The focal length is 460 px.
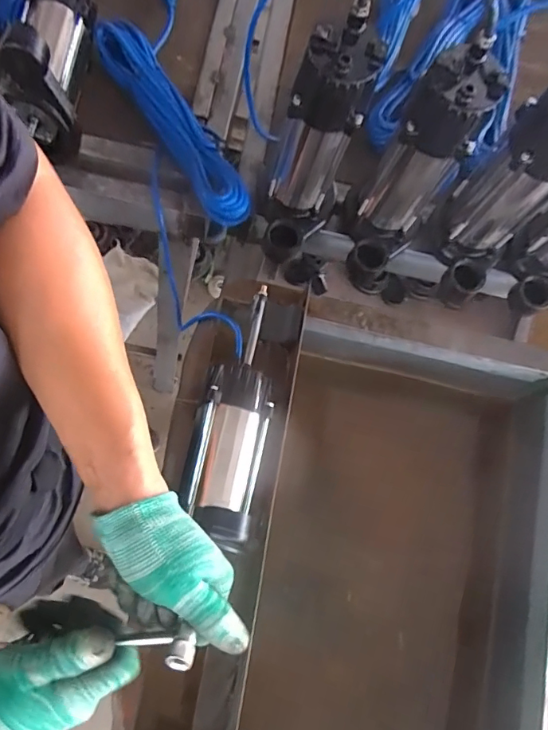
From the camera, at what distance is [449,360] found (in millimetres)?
817

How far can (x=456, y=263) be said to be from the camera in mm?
810

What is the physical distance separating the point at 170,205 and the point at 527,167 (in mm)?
460

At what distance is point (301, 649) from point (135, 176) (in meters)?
0.83

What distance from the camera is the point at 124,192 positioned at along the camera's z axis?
75.4 centimetres

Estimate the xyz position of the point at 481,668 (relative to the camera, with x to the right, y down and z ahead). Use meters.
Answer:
(0.316, 0.481, 0.678)

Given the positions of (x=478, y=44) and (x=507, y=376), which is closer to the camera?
(x=478, y=44)

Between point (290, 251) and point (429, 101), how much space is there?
22.2cm

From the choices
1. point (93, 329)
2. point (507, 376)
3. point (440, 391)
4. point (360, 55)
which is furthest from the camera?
point (440, 391)

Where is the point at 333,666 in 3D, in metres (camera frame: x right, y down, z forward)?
(0.103, 0.540, 0.729)

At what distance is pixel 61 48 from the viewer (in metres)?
0.77

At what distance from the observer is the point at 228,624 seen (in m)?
0.27

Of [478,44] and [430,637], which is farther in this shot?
[430,637]

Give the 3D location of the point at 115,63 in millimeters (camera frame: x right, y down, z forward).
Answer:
(-256, -422, 800)

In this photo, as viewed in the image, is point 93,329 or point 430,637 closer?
point 93,329

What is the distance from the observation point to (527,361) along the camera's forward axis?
81.2 cm

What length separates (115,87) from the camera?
2.668 ft

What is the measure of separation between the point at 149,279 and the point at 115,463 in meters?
1.14

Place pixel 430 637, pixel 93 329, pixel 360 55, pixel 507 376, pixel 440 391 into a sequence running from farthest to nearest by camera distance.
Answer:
pixel 440 391, pixel 507 376, pixel 430 637, pixel 360 55, pixel 93 329

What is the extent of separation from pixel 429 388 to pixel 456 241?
259 mm

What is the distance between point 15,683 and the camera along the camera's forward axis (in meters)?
0.23

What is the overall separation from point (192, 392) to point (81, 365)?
1.155ft

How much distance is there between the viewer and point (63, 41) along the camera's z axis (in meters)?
0.77
